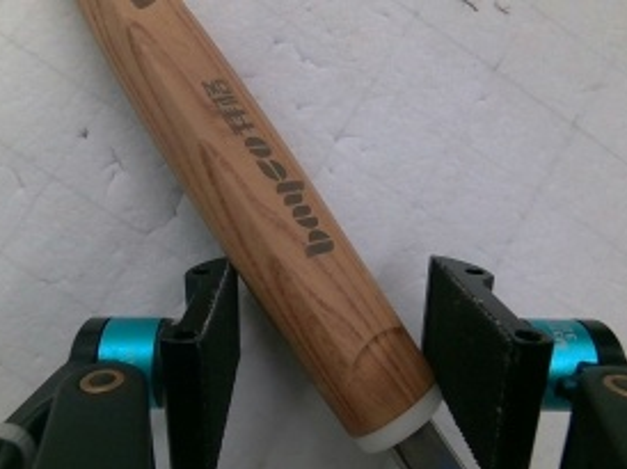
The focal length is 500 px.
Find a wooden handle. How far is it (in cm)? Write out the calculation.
Position in the image: (243, 179)
Edge pixels: (216, 234), (305, 177)
Apparent size = √((305 − 216)² + (234 − 177)²) = 106 px
True size ≈ 1.8 cm
Depth = focal length × true size / apparent size = 500 × 1.8 / 106 = 8.5 cm
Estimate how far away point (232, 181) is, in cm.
8.1
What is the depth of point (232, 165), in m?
0.08
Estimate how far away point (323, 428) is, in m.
0.11
